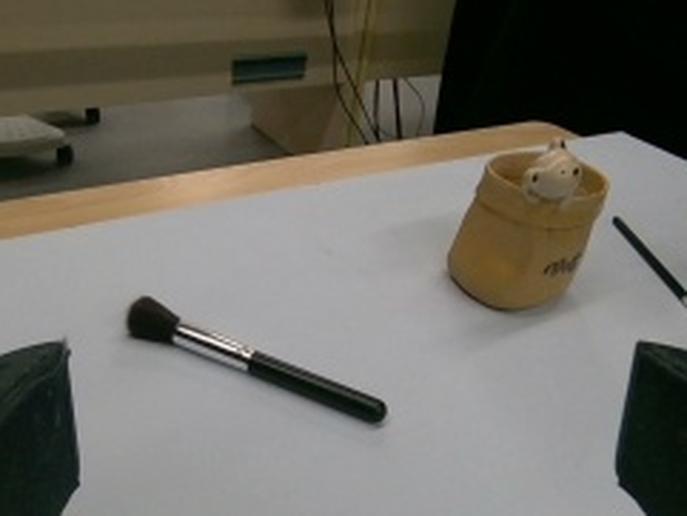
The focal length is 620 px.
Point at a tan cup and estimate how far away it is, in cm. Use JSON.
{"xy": [523, 235], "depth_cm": 36.0}
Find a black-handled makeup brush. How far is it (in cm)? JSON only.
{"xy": [155, 326], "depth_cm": 33.5}
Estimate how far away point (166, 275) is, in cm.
39.3
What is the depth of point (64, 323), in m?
0.348
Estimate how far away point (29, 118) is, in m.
1.858
